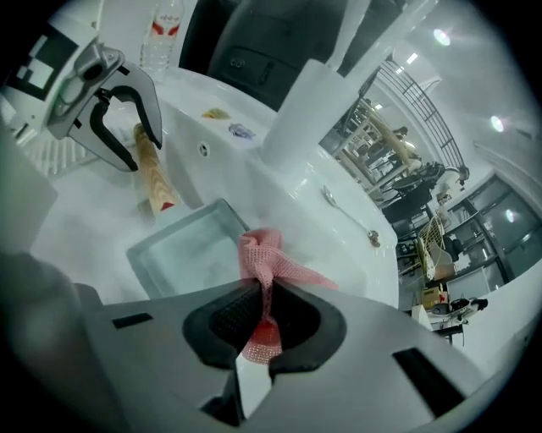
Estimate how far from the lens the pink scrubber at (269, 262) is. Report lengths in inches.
Seen from the camera, the pink scrubber at (269, 262) lies at a depth of 4.3 inches.
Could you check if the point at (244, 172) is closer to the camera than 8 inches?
yes
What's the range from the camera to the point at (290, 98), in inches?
The z-distance from the camera to the point at (290, 98) is 3.6 inches.
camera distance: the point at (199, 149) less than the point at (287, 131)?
no
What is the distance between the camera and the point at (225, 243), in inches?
The point at (225, 243) sits 8.1 inches from the camera.
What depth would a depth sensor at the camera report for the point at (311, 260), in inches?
From the viewpoint of this photo, the point at (311, 260) is 7.2 inches away.
